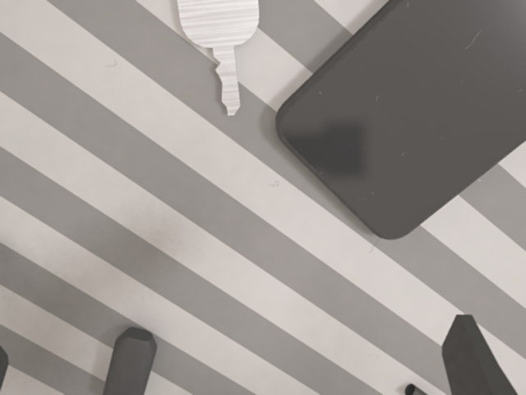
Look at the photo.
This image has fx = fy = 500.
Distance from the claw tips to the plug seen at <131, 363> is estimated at 11.2 centimetres.
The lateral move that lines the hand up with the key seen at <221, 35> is 0.3 centimetres left.
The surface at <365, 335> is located 12.1 centimetres from the end effector's fingertips.
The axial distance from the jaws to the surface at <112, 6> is 10.2 centimetres.
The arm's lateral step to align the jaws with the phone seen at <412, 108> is 6.2 centimetres right.
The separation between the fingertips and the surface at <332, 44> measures 10.6 centimetres.
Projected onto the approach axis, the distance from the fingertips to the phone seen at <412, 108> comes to 8.2 centimetres.
